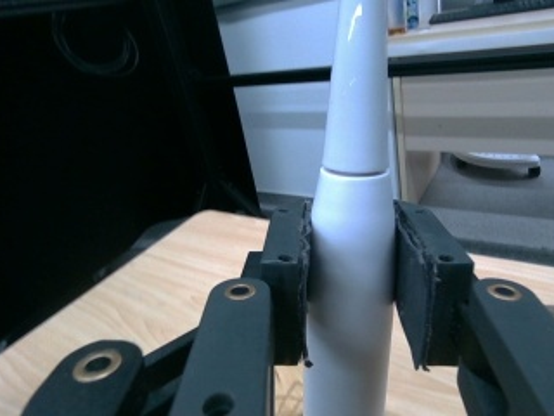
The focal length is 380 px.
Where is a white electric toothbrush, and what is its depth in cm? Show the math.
Location: (350, 276)
Edges: (312, 207), (392, 209)
Size in the image = sqrt((392 - 312)^2 + (209 - 207)^2) = 80 px
True size ≈ 1.9 cm
Depth = focal length * true size / size in the image = 380 * 1.9 / 80 = 9.0 cm
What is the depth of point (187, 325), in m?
0.43
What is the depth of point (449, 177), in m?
1.81
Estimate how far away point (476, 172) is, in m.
1.81
